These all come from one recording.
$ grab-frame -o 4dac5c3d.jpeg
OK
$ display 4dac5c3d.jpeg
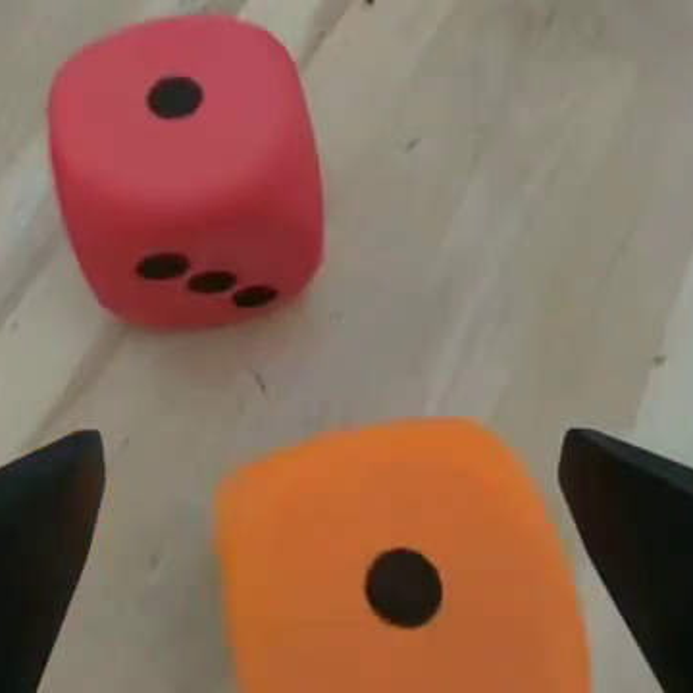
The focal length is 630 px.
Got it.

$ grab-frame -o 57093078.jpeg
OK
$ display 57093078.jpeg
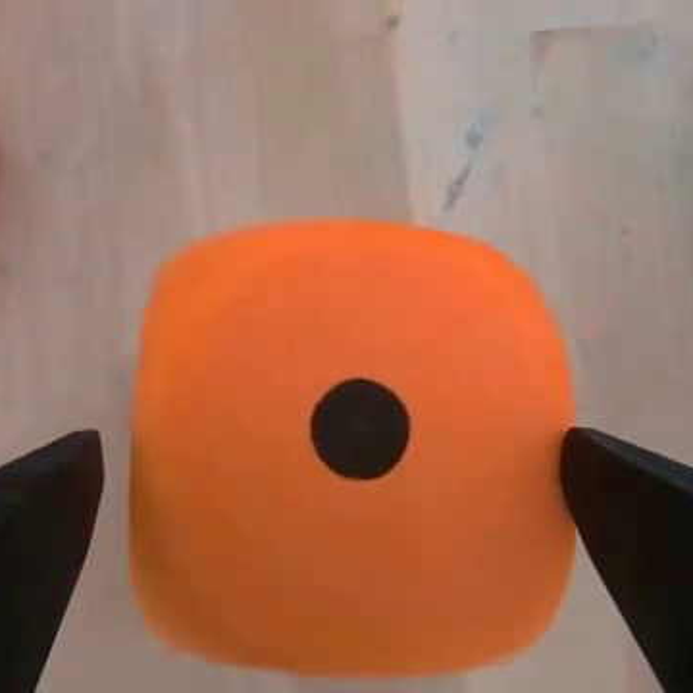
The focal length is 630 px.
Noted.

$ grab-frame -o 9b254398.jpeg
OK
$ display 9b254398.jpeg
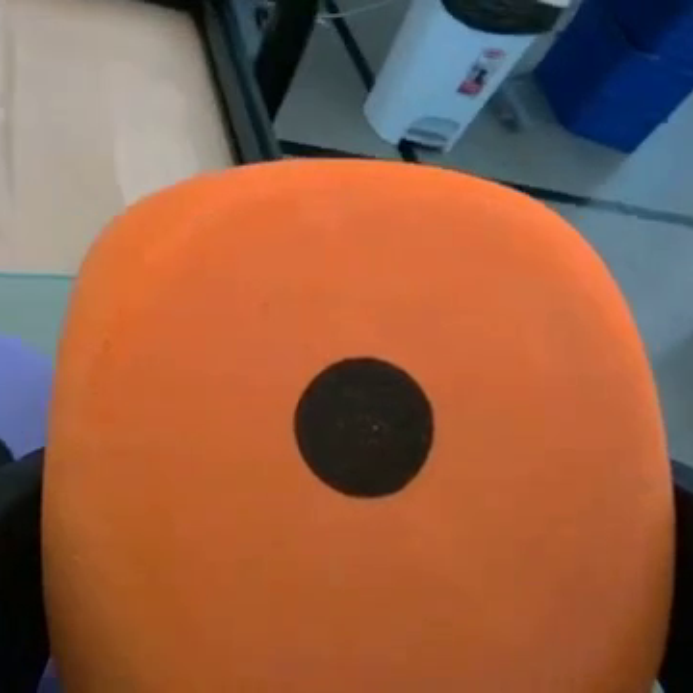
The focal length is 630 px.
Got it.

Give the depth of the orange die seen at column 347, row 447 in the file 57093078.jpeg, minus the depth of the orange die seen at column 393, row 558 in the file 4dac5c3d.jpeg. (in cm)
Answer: -3.9 centimeters
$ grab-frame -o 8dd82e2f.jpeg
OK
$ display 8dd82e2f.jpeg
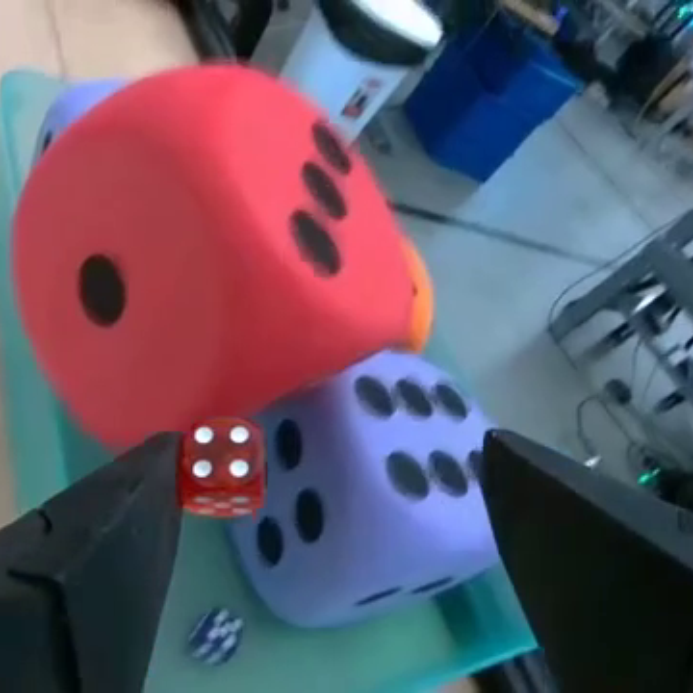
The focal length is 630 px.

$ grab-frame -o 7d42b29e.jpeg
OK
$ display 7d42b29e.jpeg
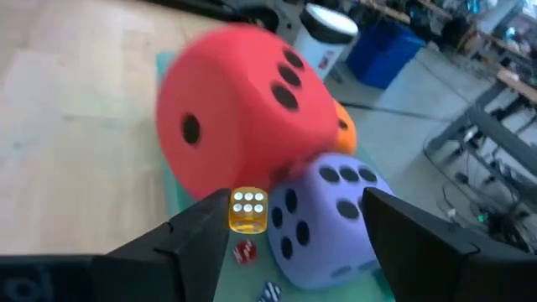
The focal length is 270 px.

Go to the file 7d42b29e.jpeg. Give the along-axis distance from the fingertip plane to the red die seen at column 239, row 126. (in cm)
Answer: 2.2 centimeters
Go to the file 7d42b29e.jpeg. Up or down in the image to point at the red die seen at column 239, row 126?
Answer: up
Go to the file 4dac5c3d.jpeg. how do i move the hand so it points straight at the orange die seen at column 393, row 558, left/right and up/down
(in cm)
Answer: 1.7 centimeters to the right and 3.6 centimeters down
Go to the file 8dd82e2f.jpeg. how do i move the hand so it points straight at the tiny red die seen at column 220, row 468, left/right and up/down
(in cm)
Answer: 1.9 centimeters to the left and 0.0 centimeters down
